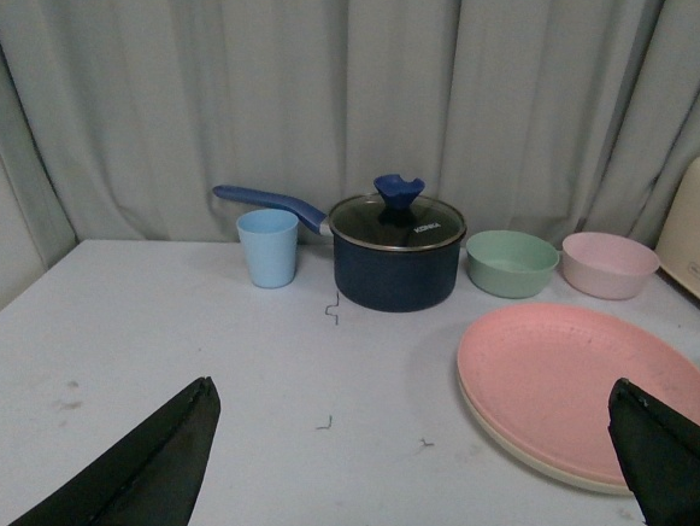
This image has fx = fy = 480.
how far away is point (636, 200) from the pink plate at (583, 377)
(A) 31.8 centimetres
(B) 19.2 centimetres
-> A
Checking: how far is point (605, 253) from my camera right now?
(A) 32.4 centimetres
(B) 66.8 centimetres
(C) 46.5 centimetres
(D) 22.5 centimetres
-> B
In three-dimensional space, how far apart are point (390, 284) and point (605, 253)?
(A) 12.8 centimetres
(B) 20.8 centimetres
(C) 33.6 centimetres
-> C
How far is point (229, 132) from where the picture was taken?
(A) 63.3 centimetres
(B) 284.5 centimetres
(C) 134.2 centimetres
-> A
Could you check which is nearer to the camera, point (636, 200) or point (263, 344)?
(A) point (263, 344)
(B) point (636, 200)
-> A
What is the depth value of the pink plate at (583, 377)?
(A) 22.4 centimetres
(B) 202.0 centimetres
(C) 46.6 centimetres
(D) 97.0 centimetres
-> C
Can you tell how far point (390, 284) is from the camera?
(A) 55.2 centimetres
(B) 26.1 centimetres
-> A
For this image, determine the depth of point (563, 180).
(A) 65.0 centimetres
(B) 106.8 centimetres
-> A
